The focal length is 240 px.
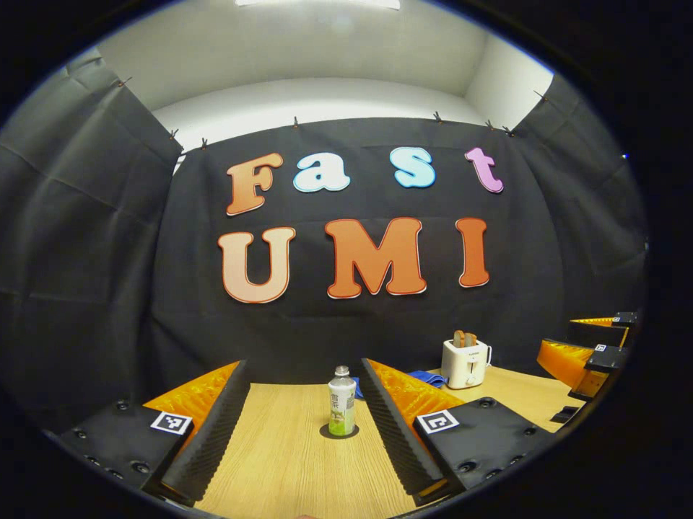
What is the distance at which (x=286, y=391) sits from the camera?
643 millimetres

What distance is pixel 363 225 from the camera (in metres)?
0.812

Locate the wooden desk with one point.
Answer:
[287, 461]

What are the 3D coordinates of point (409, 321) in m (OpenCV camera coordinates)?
(0.227, 0.241, 0.757)

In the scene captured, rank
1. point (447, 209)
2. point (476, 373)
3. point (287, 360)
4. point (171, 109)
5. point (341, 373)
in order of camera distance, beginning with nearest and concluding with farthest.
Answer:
1. point (341, 373)
2. point (476, 373)
3. point (287, 360)
4. point (447, 209)
5. point (171, 109)

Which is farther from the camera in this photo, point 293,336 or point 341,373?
point 293,336

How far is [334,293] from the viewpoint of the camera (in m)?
0.751

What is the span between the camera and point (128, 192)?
564mm

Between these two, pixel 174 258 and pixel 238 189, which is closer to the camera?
pixel 174 258

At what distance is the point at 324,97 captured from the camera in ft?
3.759

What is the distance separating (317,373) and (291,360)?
0.105 meters

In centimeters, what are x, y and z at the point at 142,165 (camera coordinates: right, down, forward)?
(-88.9, -51.2, 65.2)

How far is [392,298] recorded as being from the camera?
76.0 centimetres

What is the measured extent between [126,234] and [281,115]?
3.753ft

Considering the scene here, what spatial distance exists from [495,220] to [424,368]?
714mm

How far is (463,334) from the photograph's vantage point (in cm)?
66.3

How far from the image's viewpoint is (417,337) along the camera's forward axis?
755 millimetres

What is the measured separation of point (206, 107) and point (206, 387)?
1841 mm

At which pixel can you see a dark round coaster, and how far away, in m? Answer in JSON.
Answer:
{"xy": [325, 432], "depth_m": 0.382}
